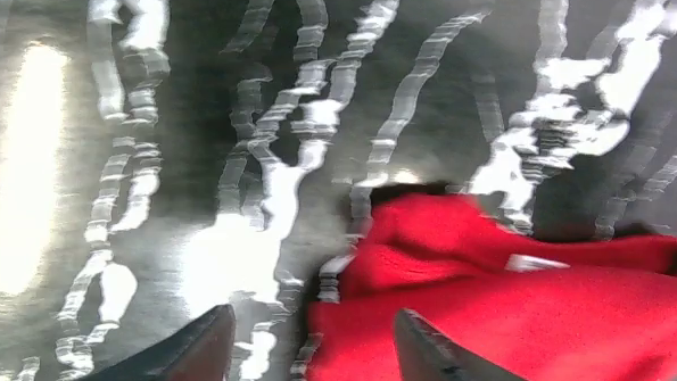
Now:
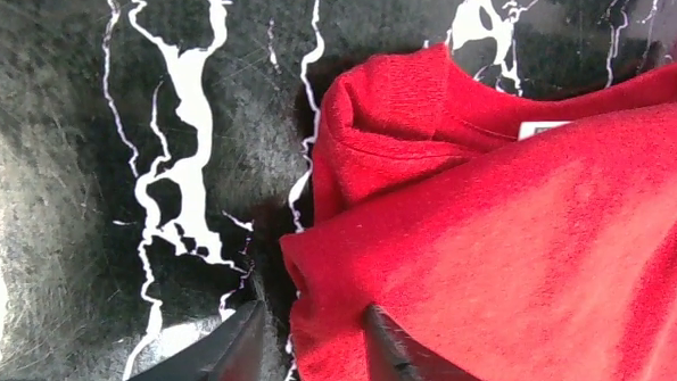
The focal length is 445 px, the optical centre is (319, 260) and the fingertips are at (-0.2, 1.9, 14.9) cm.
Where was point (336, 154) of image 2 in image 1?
[371, 256]
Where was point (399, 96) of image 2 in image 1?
[430, 226]
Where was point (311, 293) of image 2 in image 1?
[328, 342]
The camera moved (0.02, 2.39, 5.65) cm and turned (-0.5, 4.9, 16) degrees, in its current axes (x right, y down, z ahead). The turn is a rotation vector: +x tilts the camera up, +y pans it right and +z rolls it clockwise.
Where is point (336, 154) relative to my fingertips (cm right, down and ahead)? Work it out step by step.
Same point in image 1: (371, 256)
Lens distortion: small
With the camera's turn undone = (371, 256) rotated by (0.5, -4.9, -16) degrees = (330, 243)
Shift in y = 243 - 154 = 89 px
Pixels from centre = 243 - 260 = -17 px
Depth = (focal length × move down - pixels from centre × move ahead) / shift = (445 × 2.39 - (-17) × 5.65) / 89 = (1063.55 - (-96.05)) / 89 = 1159.6 / 89 = 13.0 cm
Right of the camera = (x - centre x) × depth / focal length = (336 - 319) × 13.0 / 445 = 0.5 cm
Down from the camera = (y - centre y) × depth / focal length = (154 - 260) × 13.0 / 445 = -3.1 cm
From the fingertips = (right, down, depth) - fingertips = (0.5, -3.1, 13.0) - (-0.2, 1.9, 14.9) = (0.7, -5.0, -1.9) cm
If I closed now, would that point be between the fingertips? no
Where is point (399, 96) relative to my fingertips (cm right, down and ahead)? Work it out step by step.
Same point in image 1: (430, 226)
Lens distortion: small
With the camera's turn undone = (430, 226) rotated by (0.5, -4.9, -16) degrees = (377, 199)
Shift in y = 199 - 96 = 103 px
Pixels from centre = 199 - 260 = -61 px
Depth = (focal length × move down - pixels from centre × move ahead) / shift = (445 × 2.39 - (-61) × 5.65) / 103 = (1063.55 - (-344.65)) / 103 = 1408.2 / 103 = 13.7 cm
Right of the camera = (x - centre x) × depth / focal length = (399 - 319) × 13.7 / 445 = 2.5 cm
Down from the camera = (y - centre y) × depth / focal length = (96 - 260) × 13.7 / 445 = -5.0 cm
From the fingertips = (right, down, depth) - fingertips = (2.5, -5.0, 13.7) - (-0.2, 1.9, 14.9) = (2.7, -6.9, -1.2) cm
If I closed now, would that point be between the fingertips? no
